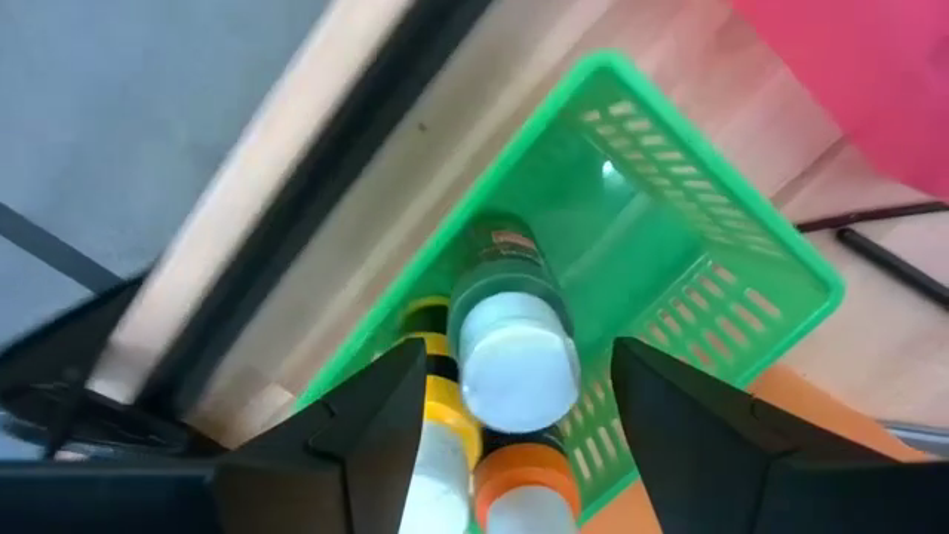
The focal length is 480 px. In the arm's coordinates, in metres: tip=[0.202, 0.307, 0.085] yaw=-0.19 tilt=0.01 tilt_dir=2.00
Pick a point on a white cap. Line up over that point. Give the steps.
White cap: at (515, 343)
Going straight down, the gripper lands at: (523, 355)
Error right in the picture ~ -0.002 m
Error up in the picture ~ 0.005 m
Picture right, in the arm's axes = (cos(yaw), sin(yaw)) = (cos(-0.19), sin(-0.19)) = (0.982, -0.189)
Picture up, in the arm's axes = (-sin(yaw), cos(yaw)) = (0.189, 0.982)
Move = error right * picture right + error up * picture up = -0.002 * (0.982, -0.189) + 0.005 * (0.189, 0.982) = (-0.001, 0.005) m
New position = tip + move = (0.202, 0.307) + (-0.001, 0.005) = (0.201, 0.312) m
Length of the move = sqrt((-0.001)**2 + 0.005**2) = 0.005 m
Lined up before the move (within 0.02 m)? 0.005 < 0.02, so yes
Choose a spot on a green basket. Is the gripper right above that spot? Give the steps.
Green basket: at (687, 269)
Going straight down, the gripper lands at: (523, 355)
Error right in the picture ~ 0.077 m
Error up in the picture ~ -0.013 m (measured in the arm's xy plane; from this camera angle, the point appears above the landing spot)
Picture right, in the arm's axes = (cos(yaw), sin(yaw)) = (cos(-0.19), sin(-0.19)) = (0.982, -0.189)
Picture up, in the arm's axes = (-sin(yaw), cos(yaw)) = (0.189, 0.982)
Move = error right * picture right + error up * picture up = 0.077 * (0.982, -0.189) + (-0.013) * (0.189, 0.982) = (0.073, -0.027) m
New position = tip + move = (0.202, 0.307) + (0.073, -0.027) = (0.275, 0.280) m
Length of the move = sqrt(0.073**2 + (-0.027)**2) = 0.078 m
Lined up (within 0.02 m)? 0.078 >= 0.02, so no
